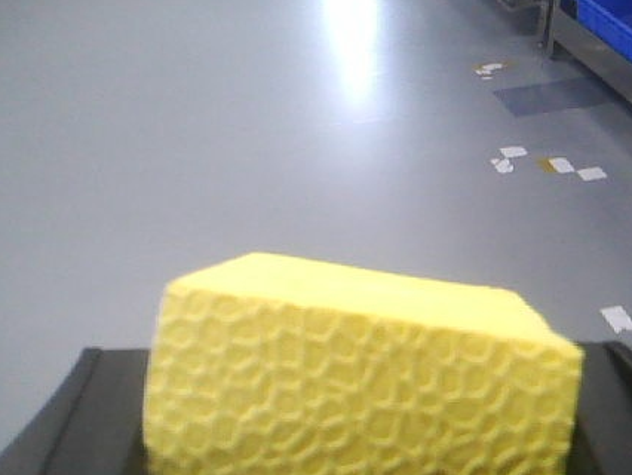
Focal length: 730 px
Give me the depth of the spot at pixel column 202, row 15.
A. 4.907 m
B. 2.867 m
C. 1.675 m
B

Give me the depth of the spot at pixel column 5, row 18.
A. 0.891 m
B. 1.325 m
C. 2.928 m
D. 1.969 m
C

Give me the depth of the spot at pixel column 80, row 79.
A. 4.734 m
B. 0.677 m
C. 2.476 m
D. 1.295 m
C

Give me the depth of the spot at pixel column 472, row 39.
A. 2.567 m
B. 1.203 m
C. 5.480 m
A

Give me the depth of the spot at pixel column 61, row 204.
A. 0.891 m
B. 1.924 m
B

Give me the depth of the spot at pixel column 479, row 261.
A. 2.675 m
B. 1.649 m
B

